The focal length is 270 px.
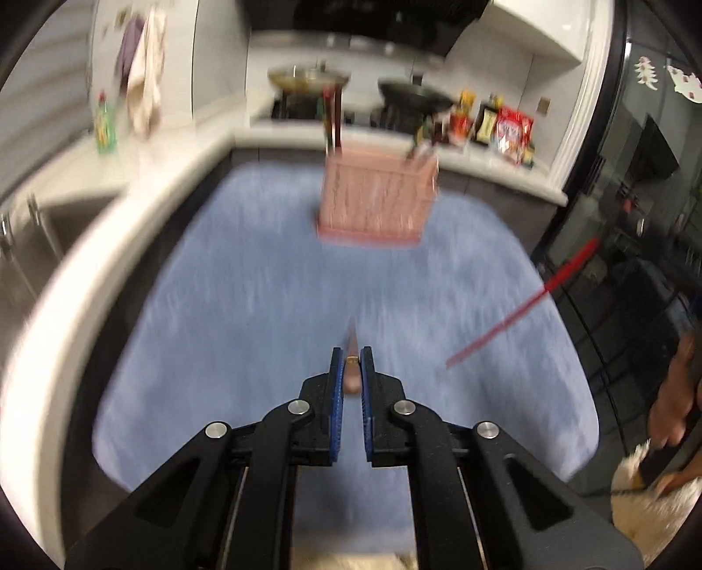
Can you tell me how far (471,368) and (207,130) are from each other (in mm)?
907

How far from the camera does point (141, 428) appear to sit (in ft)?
0.61

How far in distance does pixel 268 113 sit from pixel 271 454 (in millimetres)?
1047

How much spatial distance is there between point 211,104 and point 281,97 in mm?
260

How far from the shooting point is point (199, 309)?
30.1 cm

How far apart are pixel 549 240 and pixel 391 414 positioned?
140.8 centimetres

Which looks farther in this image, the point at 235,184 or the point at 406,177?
the point at 235,184

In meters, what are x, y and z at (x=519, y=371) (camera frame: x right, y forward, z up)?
(0.239, 0.318, -0.123)

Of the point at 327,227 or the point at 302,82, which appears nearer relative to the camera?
the point at 327,227

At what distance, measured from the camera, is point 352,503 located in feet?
0.62

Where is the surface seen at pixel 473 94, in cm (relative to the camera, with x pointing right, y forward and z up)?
(61.8, 102.2, 96.7)

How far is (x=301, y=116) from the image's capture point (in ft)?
2.68

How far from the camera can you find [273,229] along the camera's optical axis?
1.412 feet

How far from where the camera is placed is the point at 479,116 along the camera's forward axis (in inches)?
36.76

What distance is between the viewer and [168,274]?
1.077ft

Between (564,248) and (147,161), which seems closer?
(147,161)

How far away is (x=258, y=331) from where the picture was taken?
0.30 meters

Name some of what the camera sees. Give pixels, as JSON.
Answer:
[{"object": "brown chopstick", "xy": [351, 351]}]
